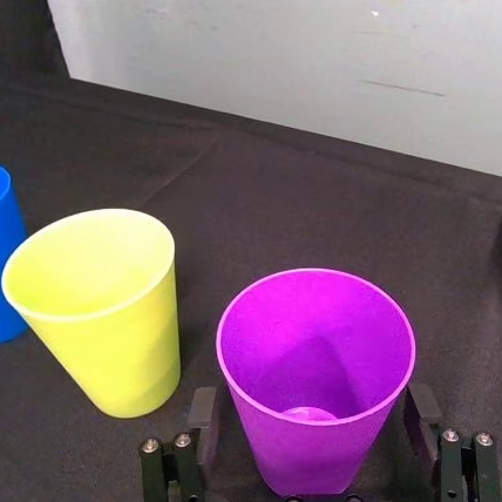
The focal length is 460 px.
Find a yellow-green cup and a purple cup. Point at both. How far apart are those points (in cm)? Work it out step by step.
Yellow-green cup: pixel (88, 279), depth: about 21.2 cm
Purple cup: pixel (316, 346), depth: about 19.4 cm
Difference across the image: about 10.7 cm
Depth difference = 21.2 - 19.4 = 1.8 cm
Straight-line distance = sqrt(difference across the image^2 + depth difference^2) = sqrt(10.7^2 + 1.8^2) = 10.9 cm
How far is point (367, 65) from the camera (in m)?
0.637
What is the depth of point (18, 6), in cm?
70.3
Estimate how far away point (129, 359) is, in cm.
18.1
